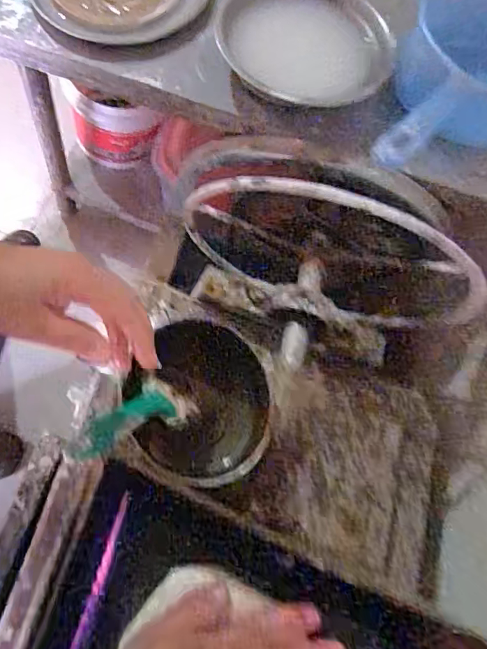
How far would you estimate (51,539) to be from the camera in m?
0.58

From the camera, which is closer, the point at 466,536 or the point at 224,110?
the point at 224,110

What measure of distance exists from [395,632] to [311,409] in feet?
0.64

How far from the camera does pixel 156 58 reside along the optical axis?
533 mm

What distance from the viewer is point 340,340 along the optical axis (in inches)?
24.36

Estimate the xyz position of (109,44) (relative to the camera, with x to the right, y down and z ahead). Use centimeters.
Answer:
(-15.5, -33.5, 51.9)

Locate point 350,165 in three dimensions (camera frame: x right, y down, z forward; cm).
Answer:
(11.3, -18.1, 56.8)

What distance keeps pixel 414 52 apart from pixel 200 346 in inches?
15.19

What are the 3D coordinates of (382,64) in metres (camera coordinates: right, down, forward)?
(0.153, -0.290, 0.546)

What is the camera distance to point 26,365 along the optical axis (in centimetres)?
107.1

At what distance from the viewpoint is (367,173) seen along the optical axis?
1.850 ft

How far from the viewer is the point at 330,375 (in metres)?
0.62

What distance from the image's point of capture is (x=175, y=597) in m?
0.44

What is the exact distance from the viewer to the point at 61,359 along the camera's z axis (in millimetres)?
1091

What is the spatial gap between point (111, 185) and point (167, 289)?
66.1 cm

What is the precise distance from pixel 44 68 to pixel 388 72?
0.41 meters

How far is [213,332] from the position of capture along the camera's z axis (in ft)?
1.91

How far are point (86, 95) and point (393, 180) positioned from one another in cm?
60.6

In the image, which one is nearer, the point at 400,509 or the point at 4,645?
the point at 4,645
